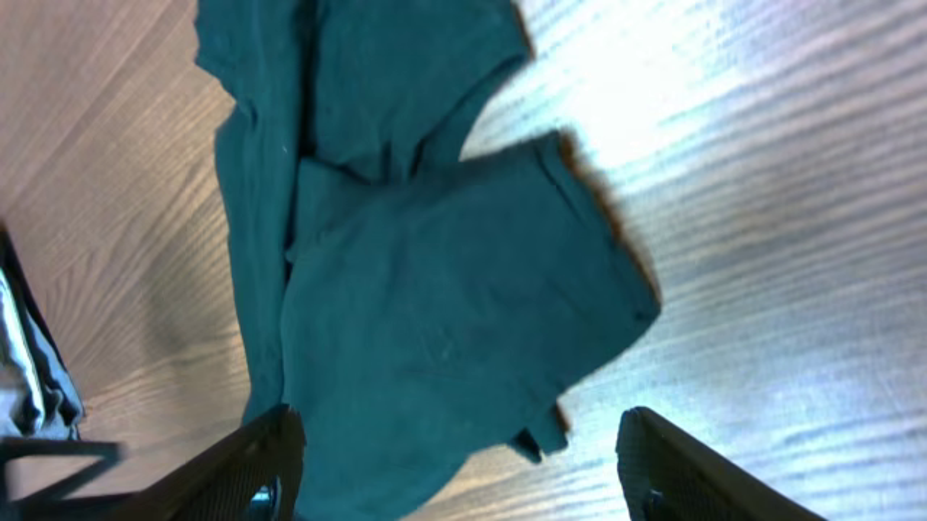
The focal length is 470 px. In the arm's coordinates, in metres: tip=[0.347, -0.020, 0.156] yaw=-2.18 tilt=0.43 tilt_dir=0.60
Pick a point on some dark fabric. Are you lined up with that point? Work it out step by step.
Dark fabric: pixel (442, 291)
Spot straight below the gripper: (587, 247)
Gap right in the image ≈ -0.079 m
Gap up in the image ≈ -0.035 m
Image right, in the arm's axes = (cos(yaw), sin(yaw)) = (cos(-2.18), sin(-2.18)) = (-0.572, -0.820)
Image up, in the arm's axes = (-sin(yaw), cos(yaw)) = (0.820, -0.572)
Move = gap right × image right + gap up × image up = -0.079 × (-0.572, -0.820) + (-0.035) × (0.820, -0.572) = (0.016, 0.085) m
Goal = tip + move = (0.347, -0.020) + (0.016, 0.085) = (0.363, 0.065) m
Length of the move = √(0.016² + 0.085²) = 0.086 m
Lined up (within 0.02 m)? 0.086 ≥ 0.02, so no
